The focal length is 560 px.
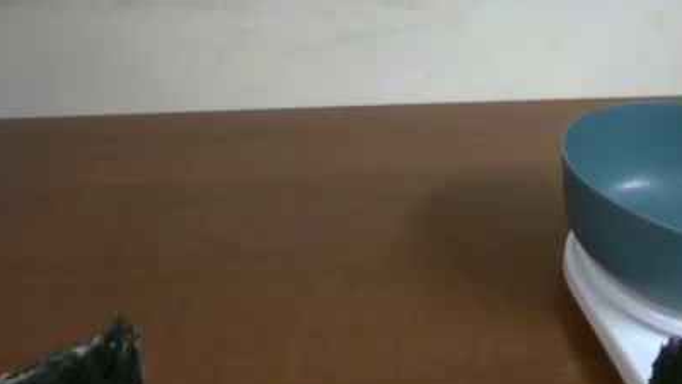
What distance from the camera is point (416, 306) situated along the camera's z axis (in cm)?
35.5

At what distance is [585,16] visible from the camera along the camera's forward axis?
58.5 cm

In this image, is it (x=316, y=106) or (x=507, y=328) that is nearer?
(x=507, y=328)

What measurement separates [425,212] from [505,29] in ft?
0.89

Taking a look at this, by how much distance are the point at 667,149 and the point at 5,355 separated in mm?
436

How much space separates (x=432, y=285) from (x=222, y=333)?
13.5cm

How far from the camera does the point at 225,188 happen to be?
1.595ft

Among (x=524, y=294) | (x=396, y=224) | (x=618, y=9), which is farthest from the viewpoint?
(x=618, y=9)

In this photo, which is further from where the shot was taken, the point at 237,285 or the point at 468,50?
the point at 468,50

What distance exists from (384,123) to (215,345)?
32.4cm

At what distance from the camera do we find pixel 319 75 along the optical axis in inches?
24.06

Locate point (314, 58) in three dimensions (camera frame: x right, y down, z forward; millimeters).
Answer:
(-27, -144, 601)

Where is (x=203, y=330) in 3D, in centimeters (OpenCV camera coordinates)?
(-8.1, 8.2, 34.7)

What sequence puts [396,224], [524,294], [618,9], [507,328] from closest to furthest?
[507,328], [524,294], [396,224], [618,9]

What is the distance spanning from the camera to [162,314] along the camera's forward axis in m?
0.36

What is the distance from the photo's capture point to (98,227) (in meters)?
0.44

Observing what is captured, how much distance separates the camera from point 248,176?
0.50 m

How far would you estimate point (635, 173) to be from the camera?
0.37m

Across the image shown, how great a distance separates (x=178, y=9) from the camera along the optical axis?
57.0 cm

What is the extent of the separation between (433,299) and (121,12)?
0.43 metres

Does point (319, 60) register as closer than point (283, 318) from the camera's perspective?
No

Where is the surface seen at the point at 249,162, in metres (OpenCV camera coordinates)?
(-0.083, -0.027, 0.524)

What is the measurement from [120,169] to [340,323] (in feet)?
0.93
